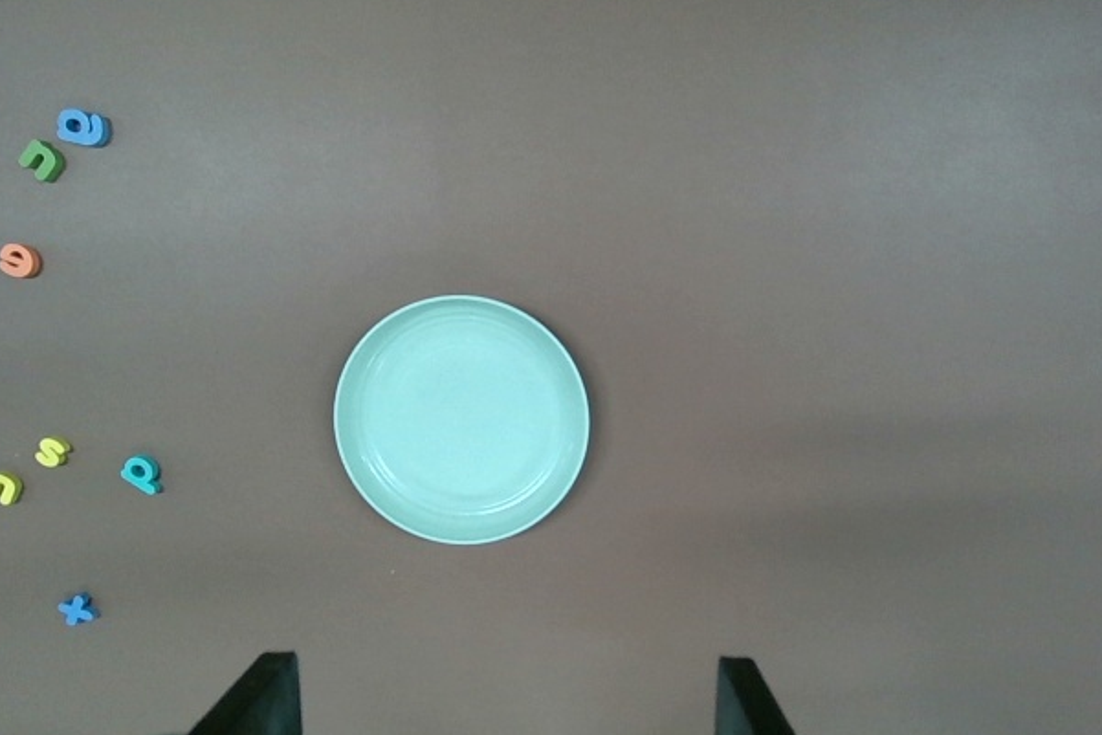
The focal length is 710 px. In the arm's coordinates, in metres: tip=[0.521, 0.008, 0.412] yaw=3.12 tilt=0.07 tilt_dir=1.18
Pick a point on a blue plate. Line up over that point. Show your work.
Blue plate: pixel (461, 407)
Where the gripper would land: (555, 399)
Error right in the picture ≈ -0.077 m
Error up in the picture ≈ -0.007 m
Picture right, in the arm's axes = (cos(yaw), sin(yaw)) = (cos(3.12), sin(3.12)) = (-1.000, 0.022)
Picture up, in the arm's axes = (-sin(yaw), cos(yaw)) = (-0.022, -1.000)
Move = error right × picture right + error up × picture up = -0.077 × (-1.000, 0.022) + (-0.007) × (-0.022, -1.000) = (0.077, 0.005) m
Goal = tip + move = (0.521, 0.008) + (0.077, 0.005) = (0.598, 0.013) m
Length of the move = √(0.077² + 0.005²) = 0.077 m
Lined up already (within 0.02 m)? 0.077 ≥ 0.02, so no
